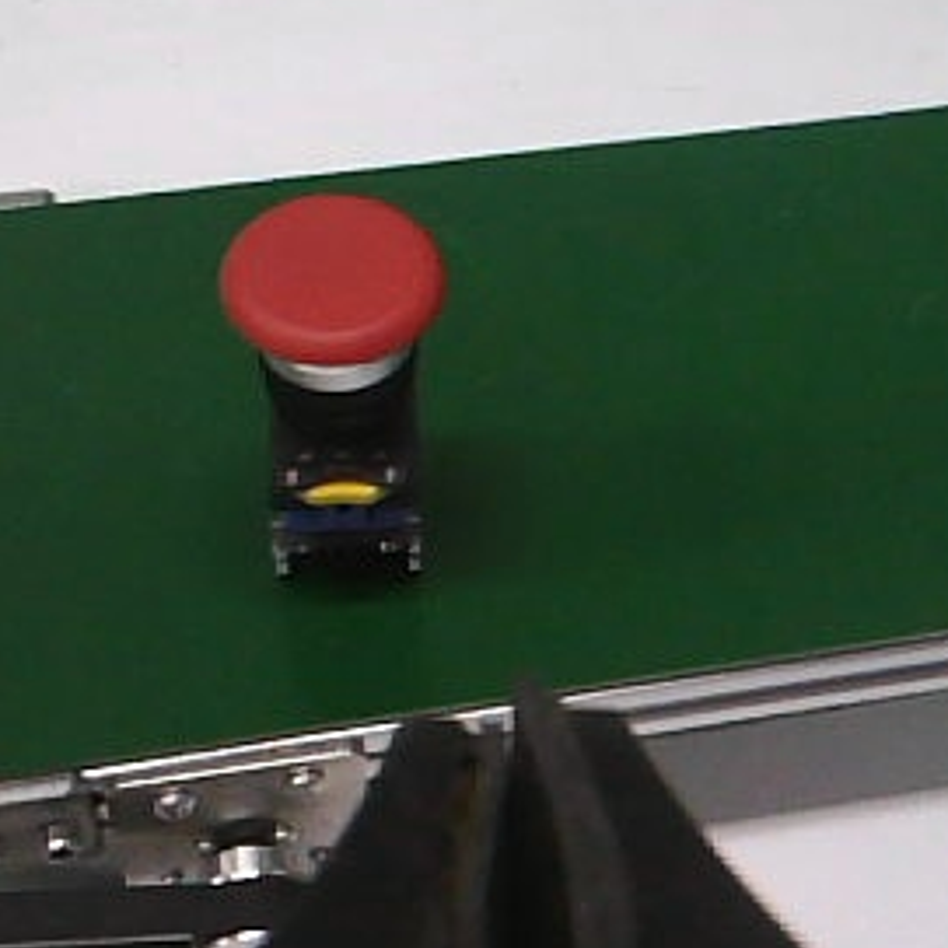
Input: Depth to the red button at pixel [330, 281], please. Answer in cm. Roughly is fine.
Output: Its depth is about 29 centimetres.
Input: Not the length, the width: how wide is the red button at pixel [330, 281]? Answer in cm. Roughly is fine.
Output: The red button at pixel [330, 281]: about 4 centimetres.
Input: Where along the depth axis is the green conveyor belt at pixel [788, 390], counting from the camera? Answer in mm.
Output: 379 millimetres.
